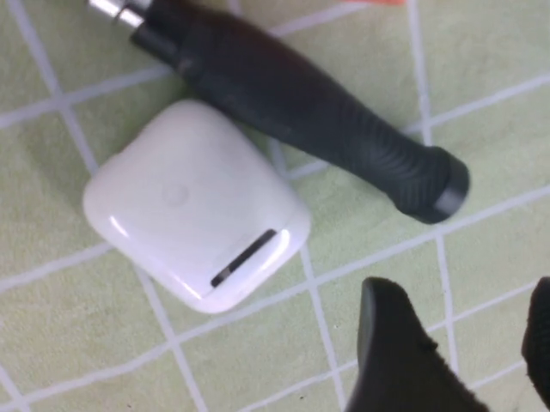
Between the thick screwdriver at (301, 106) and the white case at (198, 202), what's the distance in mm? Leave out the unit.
36
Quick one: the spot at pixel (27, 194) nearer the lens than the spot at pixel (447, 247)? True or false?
True.
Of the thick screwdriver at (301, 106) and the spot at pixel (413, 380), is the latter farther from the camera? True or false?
False.
